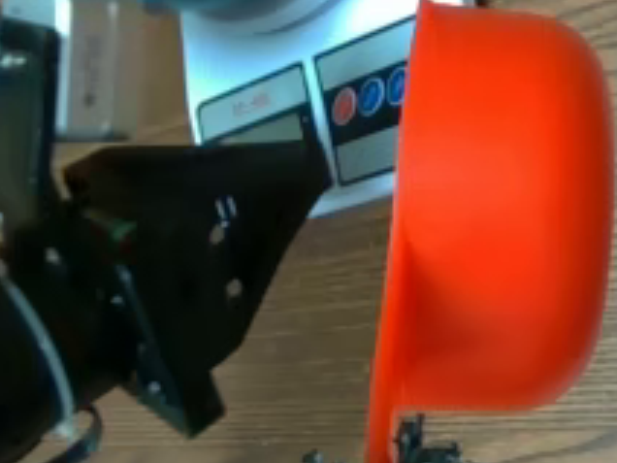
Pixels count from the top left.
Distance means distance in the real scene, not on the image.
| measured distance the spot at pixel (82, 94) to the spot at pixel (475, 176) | 176 millimeters. |
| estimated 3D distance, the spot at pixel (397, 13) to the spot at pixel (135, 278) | 163 millimeters. |
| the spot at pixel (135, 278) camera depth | 259 millimeters. |
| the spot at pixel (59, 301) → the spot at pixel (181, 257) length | 37 millimeters. |
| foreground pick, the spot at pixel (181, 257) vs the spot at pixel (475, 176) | The spot at pixel (475, 176). |
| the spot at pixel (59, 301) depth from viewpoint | 274 millimeters. |
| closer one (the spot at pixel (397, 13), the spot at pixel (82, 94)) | The spot at pixel (82, 94). |
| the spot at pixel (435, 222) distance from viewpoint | 106 millimeters. |
